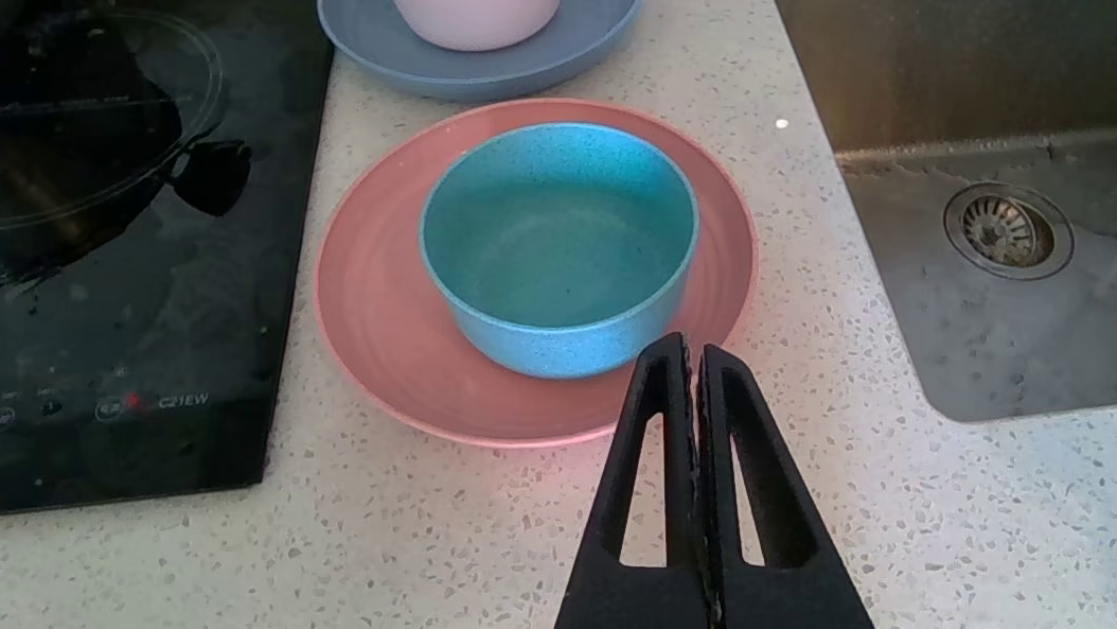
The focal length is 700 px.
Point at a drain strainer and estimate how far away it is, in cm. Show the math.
Location: (1010, 234)
Opposite edges: (944, 216), (1072, 246)
Size in the image = sqrt((1072 - 944)^2 + (246 - 216)^2) = 131 px
Real size ≈ 11.1 cm
Distance = focal length * real size / size in the image = 700 * 11.1 / 131 = 59.3 cm
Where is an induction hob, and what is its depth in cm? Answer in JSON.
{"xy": [134, 107], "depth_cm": 40.0}
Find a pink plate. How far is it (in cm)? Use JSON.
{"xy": [411, 362], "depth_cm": 27.8}
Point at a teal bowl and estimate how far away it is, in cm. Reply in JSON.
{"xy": [557, 226], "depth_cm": 31.5}
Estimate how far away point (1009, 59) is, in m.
0.583
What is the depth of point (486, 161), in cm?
29.4
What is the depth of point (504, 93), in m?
0.376
